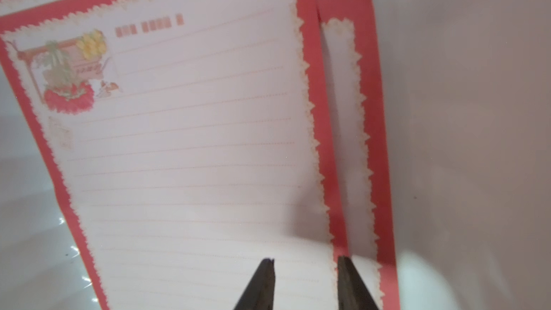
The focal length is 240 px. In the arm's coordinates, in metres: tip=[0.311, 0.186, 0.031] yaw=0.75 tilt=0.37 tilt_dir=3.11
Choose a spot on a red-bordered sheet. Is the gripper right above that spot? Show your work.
Red-bordered sheet: at (32, 87)
Where the gripper would land: (320, 241)
Gap right in the image ≈ -0.163 m
Gap up in the image ≈ 0.064 m
Image right, in the arm's axes = (cos(yaw), sin(yaw)) = (cos(0.75), sin(0.75)) = (0.732, 0.682)
Image up, in the arm's axes = (-sin(yaw), cos(yaw)) = (-0.682, 0.732)
Move = gap right × image right + gap up × image up = -0.163 × (0.732, 0.682) + 0.064 × (-0.682, 0.732) = (-0.163, -0.064) m
Target = tip + move = (0.311, 0.186) + (-0.163, -0.064) = (0.148, 0.122) m
Distance to move = √((-0.163)² + (-0.064)²) = 0.175 m
Lined up (within 0.02 m)? 0.175 ≥ 0.02, so no
